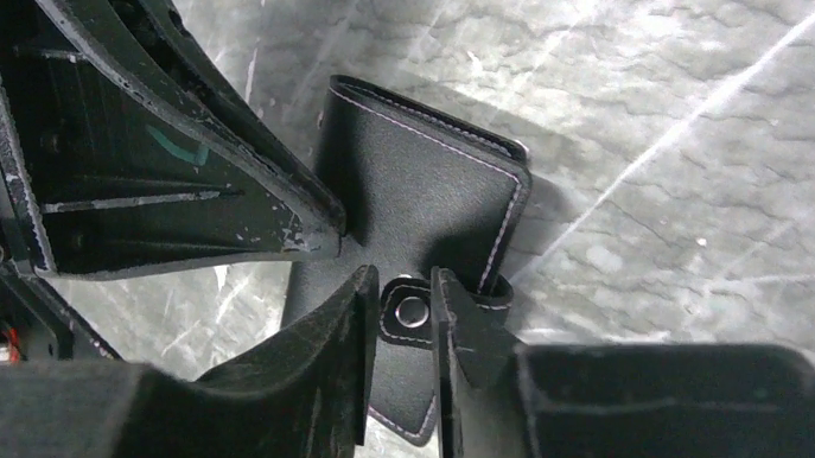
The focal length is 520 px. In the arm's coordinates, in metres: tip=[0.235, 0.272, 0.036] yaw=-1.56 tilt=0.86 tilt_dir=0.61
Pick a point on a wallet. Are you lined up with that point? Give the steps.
Wallet: pixel (422, 189)
Going straight down, the gripper lands at: (426, 270)
Offset right in the image ≈ -0.001 m
Offset up in the image ≈ 0.025 m
Image right, in the arm's axes = (cos(yaw), sin(yaw)) = (cos(-1.56), sin(-1.56)) = (0.011, -1.000)
Image up, in the arm's axes = (-sin(yaw), cos(yaw)) = (1.000, 0.011)
Move = offset right × image right + offset up × image up = -0.001 × (0.011, -1.000) + 0.025 × (1.000, 0.011) = (0.025, 0.001) m
Goal = tip + move = (0.235, 0.272) + (0.025, 0.001) = (0.260, 0.273) m
Length of the move = √(0.025² + 0.001²) = 0.025 m
Lined up (within 0.02 m)? 0.025 ≥ 0.02, so no
